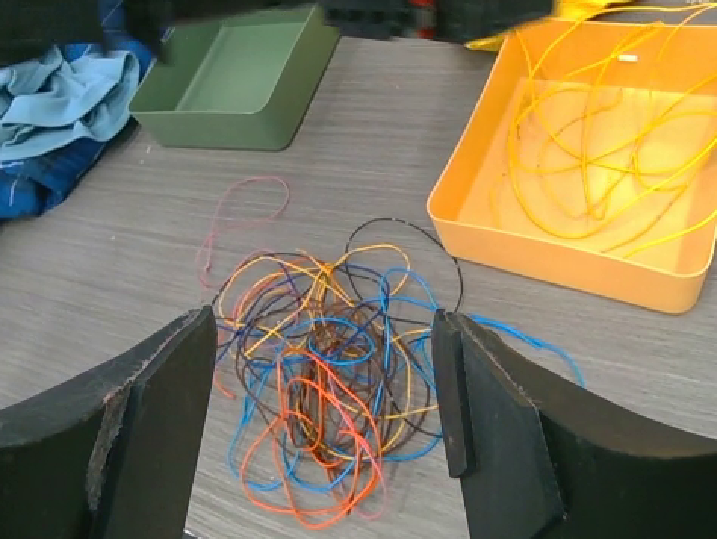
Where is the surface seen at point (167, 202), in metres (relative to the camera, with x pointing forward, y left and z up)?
(0.612, 0.201, 0.071)

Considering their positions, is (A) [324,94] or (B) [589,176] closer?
(B) [589,176]

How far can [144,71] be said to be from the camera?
2.231ft

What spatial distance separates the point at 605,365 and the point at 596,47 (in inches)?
9.94

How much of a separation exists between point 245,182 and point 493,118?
24.7 centimetres

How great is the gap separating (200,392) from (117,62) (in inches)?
25.35

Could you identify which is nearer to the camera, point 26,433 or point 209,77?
point 26,433

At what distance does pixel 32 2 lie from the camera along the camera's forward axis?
20.1cm

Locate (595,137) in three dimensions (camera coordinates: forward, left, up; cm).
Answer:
(48.2, -19.1, 10.7)

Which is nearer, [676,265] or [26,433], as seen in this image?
[26,433]

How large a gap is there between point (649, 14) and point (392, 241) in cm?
30.6

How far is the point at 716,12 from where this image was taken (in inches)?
19.74

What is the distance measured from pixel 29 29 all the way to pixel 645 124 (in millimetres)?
436

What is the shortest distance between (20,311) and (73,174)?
166mm

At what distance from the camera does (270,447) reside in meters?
0.44

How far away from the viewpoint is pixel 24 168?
2.097 feet

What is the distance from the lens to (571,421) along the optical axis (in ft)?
0.26

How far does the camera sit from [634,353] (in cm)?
39.3

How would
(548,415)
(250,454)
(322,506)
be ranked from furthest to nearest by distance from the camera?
1. (250,454)
2. (322,506)
3. (548,415)

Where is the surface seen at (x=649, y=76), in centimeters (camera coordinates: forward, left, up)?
(47.3, -23.1, 15.3)

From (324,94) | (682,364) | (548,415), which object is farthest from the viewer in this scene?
(324,94)

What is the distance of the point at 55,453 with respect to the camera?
6.5cm

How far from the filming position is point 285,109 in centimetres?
57.1
